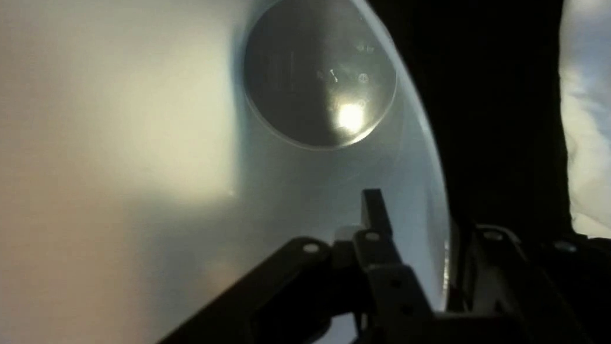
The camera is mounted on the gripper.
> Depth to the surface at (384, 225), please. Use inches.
5.3 in
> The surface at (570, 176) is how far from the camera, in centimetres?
42.9 cm
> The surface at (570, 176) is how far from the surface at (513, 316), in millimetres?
414 mm
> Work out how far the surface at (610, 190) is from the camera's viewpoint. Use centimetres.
41.5 cm
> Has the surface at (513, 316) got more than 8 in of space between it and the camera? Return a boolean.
false
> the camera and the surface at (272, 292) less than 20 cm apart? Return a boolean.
true
